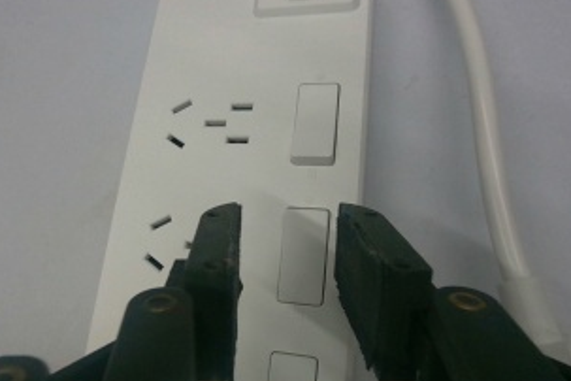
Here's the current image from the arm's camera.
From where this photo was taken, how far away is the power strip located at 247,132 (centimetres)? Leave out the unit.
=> 14.0
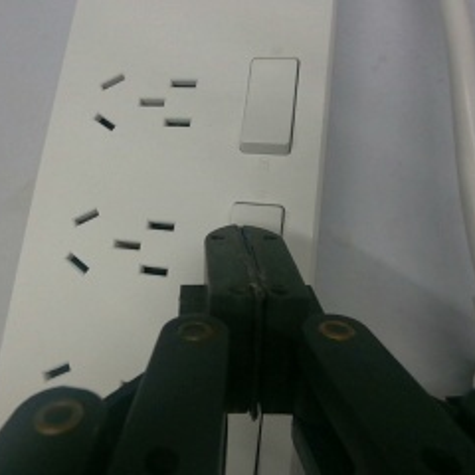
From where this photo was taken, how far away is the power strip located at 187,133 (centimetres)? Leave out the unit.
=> 12.4
